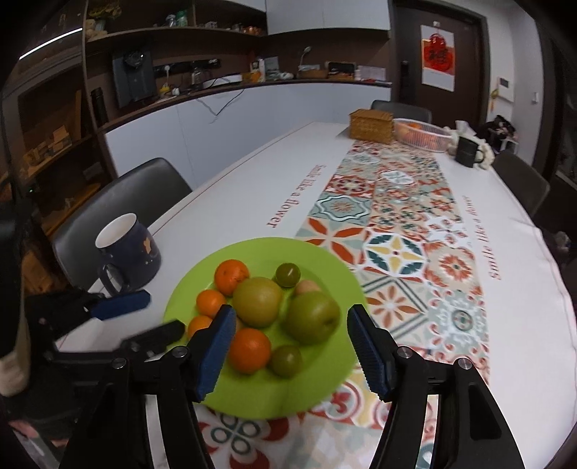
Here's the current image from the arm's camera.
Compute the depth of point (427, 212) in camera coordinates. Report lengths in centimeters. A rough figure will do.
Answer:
It's about 36 cm away.
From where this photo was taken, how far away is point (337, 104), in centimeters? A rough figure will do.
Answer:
It's 152 cm away.
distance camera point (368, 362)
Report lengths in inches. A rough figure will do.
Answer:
3 in, roughly.
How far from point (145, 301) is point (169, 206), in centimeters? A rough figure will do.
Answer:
Straight line: 37 cm.
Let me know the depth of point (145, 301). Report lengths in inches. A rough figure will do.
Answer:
It's about 6 in away.
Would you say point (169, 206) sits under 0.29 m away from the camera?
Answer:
No
